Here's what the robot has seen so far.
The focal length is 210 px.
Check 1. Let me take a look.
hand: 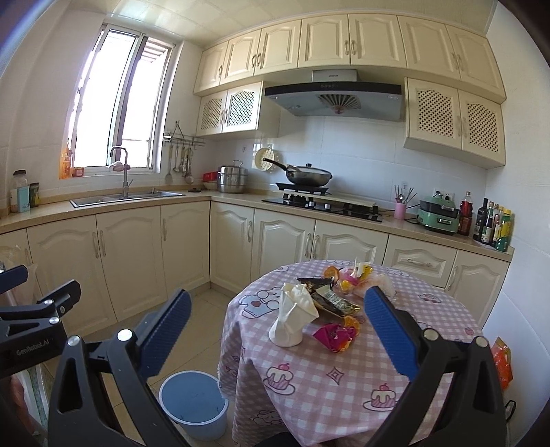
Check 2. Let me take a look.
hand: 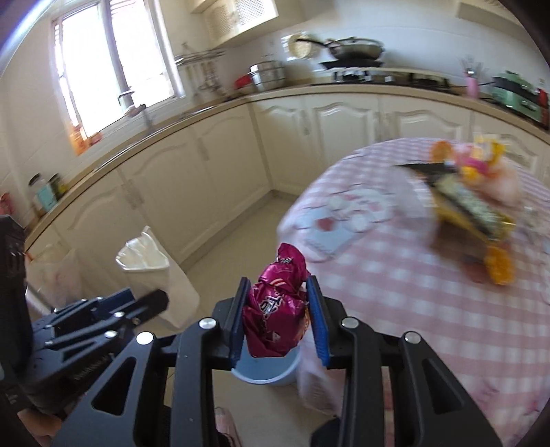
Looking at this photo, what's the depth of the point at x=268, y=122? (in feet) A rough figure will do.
About 4 ft

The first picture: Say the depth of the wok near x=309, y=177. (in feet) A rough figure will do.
About 4 ft

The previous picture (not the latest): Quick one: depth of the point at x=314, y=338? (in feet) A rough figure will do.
About 1 ft

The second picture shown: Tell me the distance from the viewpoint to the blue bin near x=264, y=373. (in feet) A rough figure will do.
About 2 ft

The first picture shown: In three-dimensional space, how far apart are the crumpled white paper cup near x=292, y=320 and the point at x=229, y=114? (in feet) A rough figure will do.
About 6 ft

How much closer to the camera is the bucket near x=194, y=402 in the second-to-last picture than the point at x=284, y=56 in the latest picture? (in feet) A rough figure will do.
2 ft

